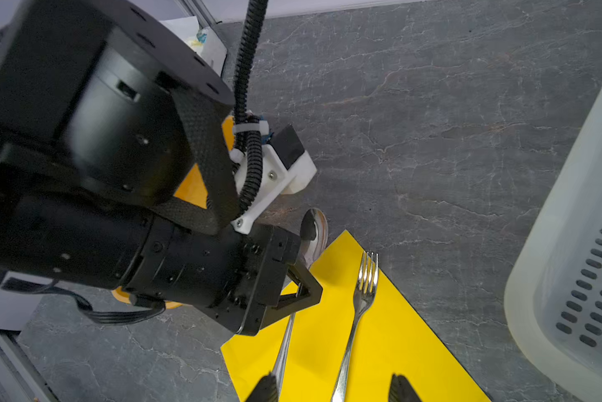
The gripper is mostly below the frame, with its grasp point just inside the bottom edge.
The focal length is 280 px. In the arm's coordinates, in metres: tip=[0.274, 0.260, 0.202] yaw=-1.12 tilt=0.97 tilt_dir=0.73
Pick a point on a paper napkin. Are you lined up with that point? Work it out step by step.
Paper napkin: at (395, 344)
Going straight down, the gripper lands at: (405, 379)
Offset right in the image ≈ -0.005 m
Offset up in the image ≈ 0.028 m
Image right, in the arm's axes = (cos(yaw), sin(yaw)) = (cos(-1.12), sin(-1.12)) = (0.436, -0.900)
Image up, in the arm's axes = (-sin(yaw), cos(yaw)) = (0.900, 0.436)
Move = offset right × image right + offset up × image up = -0.005 × (0.436, -0.900) + 0.028 × (0.900, 0.436) = (0.023, 0.017) m
New position = tip + move = (0.274, 0.260) + (0.023, 0.017) = (0.297, 0.277) m
Length of the move = √(0.023² + 0.017²) = 0.029 m
Lined up (within 0.02 m)? 0.029 ≥ 0.02, so no
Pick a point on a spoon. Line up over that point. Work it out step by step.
Spoon: at (286, 344)
Going straight down, the gripper lands at: (405, 379)
Offset right in the image ≈ -0.114 m
Offset up in the image ≈ 0.031 m
Image right, in the arm's axes = (cos(yaw), sin(yaw)) = (cos(-1.12), sin(-1.12)) = (0.436, -0.900)
Image up, in the arm's axes = (-sin(yaw), cos(yaw)) = (0.900, 0.436)
Move = offset right × image right + offset up × image up = -0.114 × (0.436, -0.900) + 0.031 × (0.900, 0.436) = (-0.022, 0.116) m
New position = tip + move = (0.274, 0.260) + (-0.022, 0.116) = (0.252, 0.376) m
Length of the move = √((-0.022)² + 0.116²) = 0.118 m
Lined up to begin with (within 0.02 m)? 0.118 ≥ 0.02, so no
